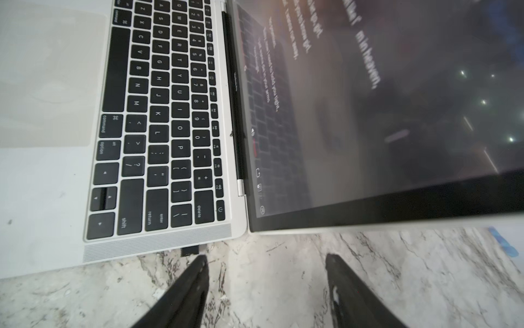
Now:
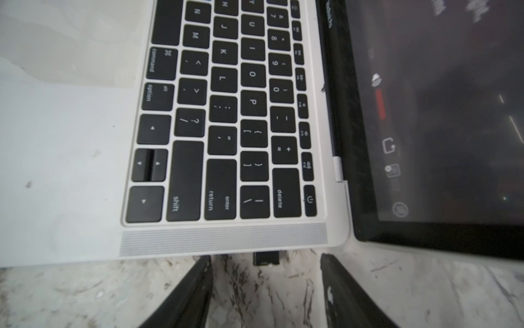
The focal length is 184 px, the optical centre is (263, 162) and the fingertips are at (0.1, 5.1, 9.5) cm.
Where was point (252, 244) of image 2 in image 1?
[179, 242]
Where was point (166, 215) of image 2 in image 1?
[117, 231]
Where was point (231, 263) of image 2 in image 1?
[167, 259]
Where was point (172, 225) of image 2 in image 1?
[121, 237]
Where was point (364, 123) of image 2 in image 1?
[249, 158]
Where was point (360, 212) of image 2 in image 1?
[253, 214]
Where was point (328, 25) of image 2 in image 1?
[235, 89]
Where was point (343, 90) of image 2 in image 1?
[242, 135]
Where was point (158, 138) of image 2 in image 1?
[109, 179]
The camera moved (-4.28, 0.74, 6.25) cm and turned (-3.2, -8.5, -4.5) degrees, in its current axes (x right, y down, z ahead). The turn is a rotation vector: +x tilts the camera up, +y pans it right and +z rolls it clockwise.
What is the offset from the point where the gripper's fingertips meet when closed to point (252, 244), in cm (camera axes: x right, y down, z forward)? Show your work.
In image 1: (179, 242)
Lens distortion: small
Without the rotation = (179, 242) rotated by (3.2, 8.5, 4.5) degrees = (206, 221)
Parallax in x = 206 - 252 = -46 px
Pixels from centre = 206 - 263 = -57 px
Depth = (focal length * move right - pixels from centre * move ahead) / parallax = (184 * (-4.28) - (-57) * 6.25) / (-46) = (-787.52 - (-356.25)) / (-46) = -431.27 / (-46) = 9.4 cm
Right of the camera: about -0.5 cm
Down from the camera: about 3.9 cm
From the fingertips = (right, down, depth) - fingertips = (-0.5, 3.9, 9.4) - (0.1, 5.1, 9.5) = (-0.6, -1.2, -0.1) cm
Would the fingertips close on that exact spot? maybe
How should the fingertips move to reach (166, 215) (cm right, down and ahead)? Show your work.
In image 1: (117, 231)
Lens distortion: small, but non-square pixels can throw off triangulation
Depth: about 9.5 cm
Right of the camera: about -5.0 cm
Down from the camera: about 2.5 cm
From the fingertips = (right, down, depth) - fingertips = (-5.0, 2.5, 9.5) - (0.1, 5.1, 9.5) = (-5.1, -2.6, 0.0) cm
Would the fingertips close on that exact spot? no
